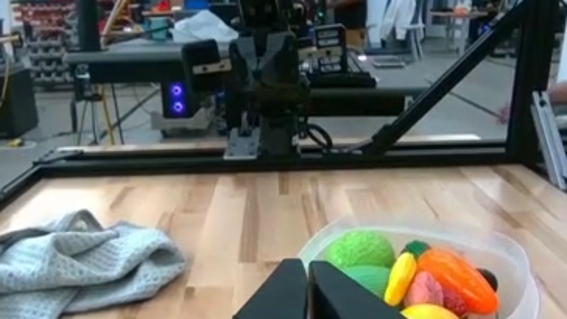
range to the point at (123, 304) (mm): 420
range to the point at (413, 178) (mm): 697
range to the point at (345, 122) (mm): 937
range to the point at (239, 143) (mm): 786
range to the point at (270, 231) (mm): 551
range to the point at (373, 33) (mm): 3784
